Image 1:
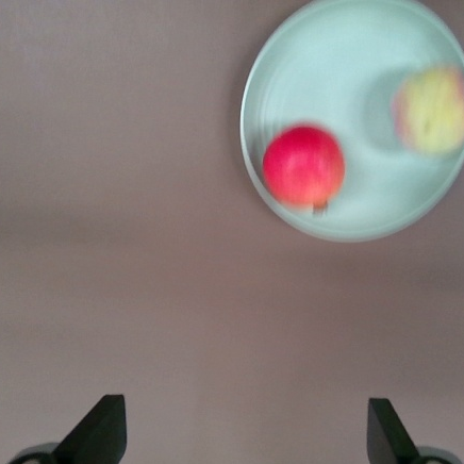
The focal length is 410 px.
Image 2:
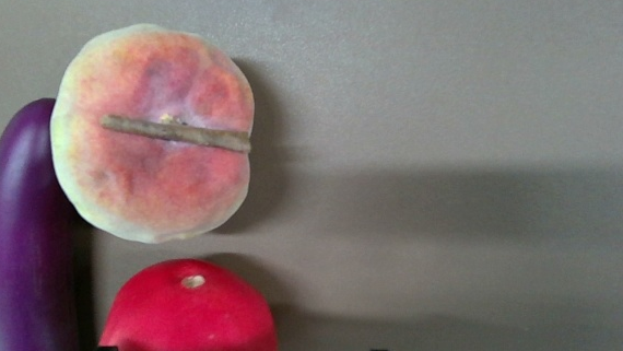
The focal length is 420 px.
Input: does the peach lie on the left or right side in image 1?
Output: Right.
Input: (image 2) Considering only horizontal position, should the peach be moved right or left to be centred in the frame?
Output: Right.
